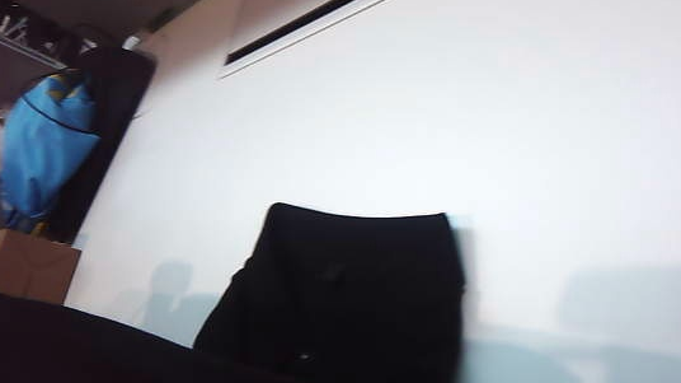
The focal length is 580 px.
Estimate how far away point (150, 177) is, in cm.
68.6
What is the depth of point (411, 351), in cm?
28.9
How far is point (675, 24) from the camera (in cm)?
26.5
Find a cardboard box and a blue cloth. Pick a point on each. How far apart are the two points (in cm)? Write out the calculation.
Cardboard box: at (33, 269), depth ≈ 74.5 cm
Blue cloth: at (47, 141), depth ≈ 79.3 cm
Difference across the image ≈ 17.2 cm
Depth difference = 79.3 - 74.5 = 4.8 cm
Distance = sqrt(difference across the image^2 + depth difference^2) = sqrt(17.2^2 + 4.8^2) = 17.9 cm
